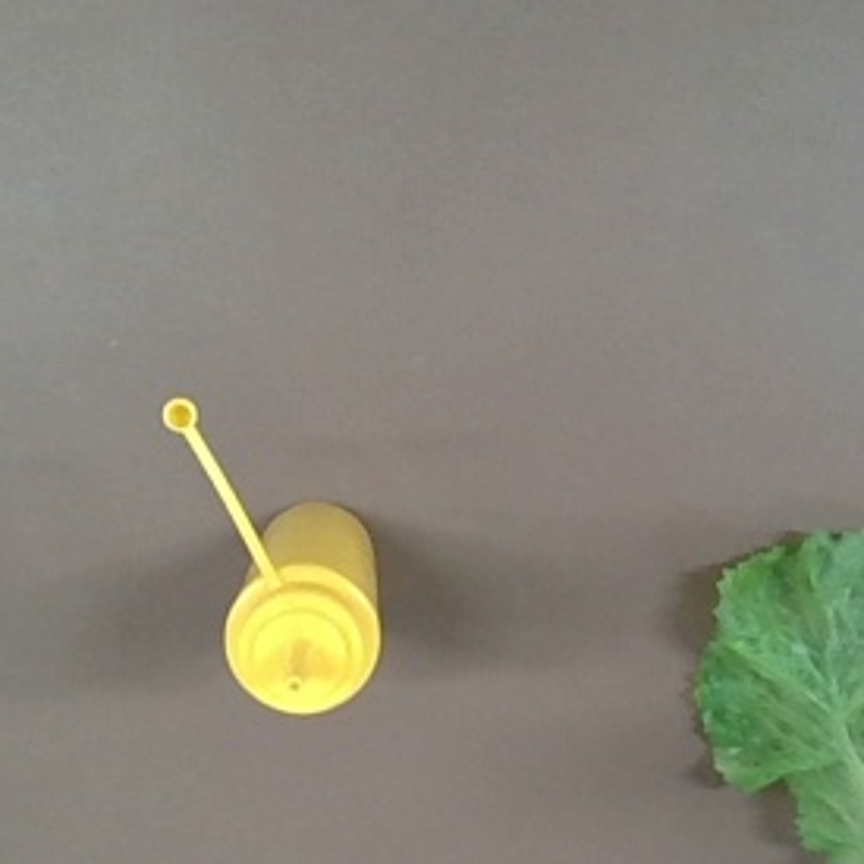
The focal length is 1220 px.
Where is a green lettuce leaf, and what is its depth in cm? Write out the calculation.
Pixel: (827, 664)
Opposite edges: (822, 854), (835, 534)
Size in pixels = √((835 − 822)² + (854 − 534)²) = 320 px
Actual size ≈ 13.9 cm
Distance from the camera = focal length × actual size / size in pixels = 1220 × 13.9 / 320 = 53.0 cm
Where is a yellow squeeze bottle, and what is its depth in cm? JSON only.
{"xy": [306, 611], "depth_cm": 36.3}
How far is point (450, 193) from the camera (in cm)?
47.9
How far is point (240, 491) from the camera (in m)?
0.504
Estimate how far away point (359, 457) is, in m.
0.502
